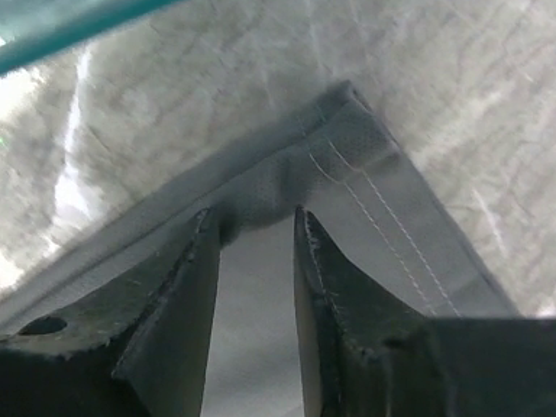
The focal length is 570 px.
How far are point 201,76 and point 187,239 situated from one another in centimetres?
5.2

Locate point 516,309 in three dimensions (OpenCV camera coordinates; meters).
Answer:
(0.085, 0.036, 0.207)

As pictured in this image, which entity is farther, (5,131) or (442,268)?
(442,268)

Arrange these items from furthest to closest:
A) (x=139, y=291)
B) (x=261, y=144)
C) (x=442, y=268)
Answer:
(x=442, y=268) → (x=261, y=144) → (x=139, y=291)

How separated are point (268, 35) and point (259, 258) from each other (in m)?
0.067

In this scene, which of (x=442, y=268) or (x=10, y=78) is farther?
(x=442, y=268)

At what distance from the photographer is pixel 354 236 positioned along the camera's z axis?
182 millimetres

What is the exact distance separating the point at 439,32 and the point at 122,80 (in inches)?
3.65

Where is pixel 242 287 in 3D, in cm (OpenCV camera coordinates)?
(-1.1, 2.4, 17.9)

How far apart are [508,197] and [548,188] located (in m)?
0.015

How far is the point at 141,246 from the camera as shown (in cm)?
16.7

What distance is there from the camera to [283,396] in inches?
7.74

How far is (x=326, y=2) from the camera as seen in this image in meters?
0.155

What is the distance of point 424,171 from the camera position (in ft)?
0.589

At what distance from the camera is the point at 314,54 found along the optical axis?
159mm

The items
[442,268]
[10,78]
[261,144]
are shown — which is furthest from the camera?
[442,268]

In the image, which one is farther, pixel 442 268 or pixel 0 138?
pixel 442 268

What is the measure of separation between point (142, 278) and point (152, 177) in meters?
0.067

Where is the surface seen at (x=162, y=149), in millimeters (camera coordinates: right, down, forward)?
(-32, -17, 159)

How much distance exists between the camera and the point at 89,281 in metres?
0.167

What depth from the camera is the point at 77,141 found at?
15.3cm

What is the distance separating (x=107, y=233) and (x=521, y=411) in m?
0.146

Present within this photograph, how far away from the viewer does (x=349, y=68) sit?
0.533 ft
